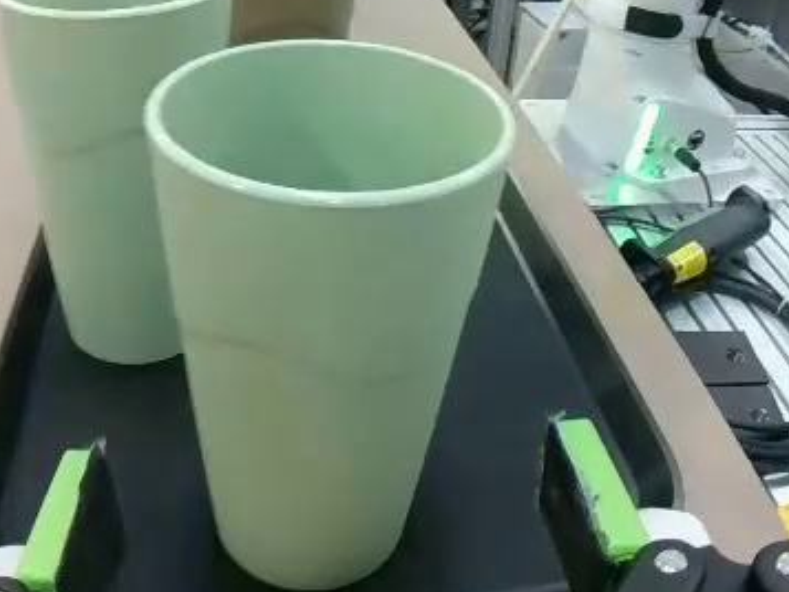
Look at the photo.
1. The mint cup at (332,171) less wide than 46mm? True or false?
False.
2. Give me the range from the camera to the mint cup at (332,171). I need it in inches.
Approximately 9.3in.
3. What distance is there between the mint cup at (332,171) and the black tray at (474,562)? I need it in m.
Approximately 0.143m.
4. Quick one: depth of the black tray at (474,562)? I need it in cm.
Approximately 25.3cm.
